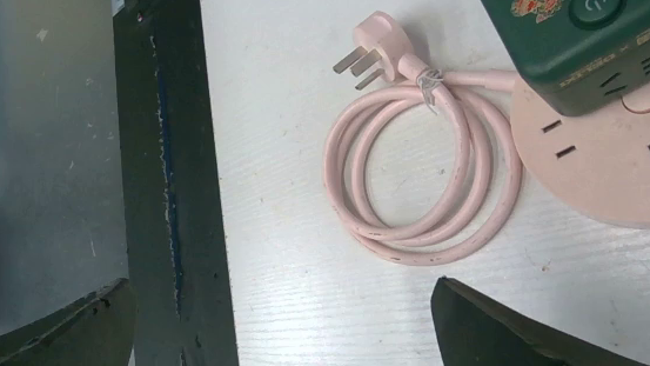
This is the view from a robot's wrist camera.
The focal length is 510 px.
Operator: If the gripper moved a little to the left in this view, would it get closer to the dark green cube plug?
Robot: no
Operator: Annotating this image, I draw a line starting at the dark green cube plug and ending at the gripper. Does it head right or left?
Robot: left
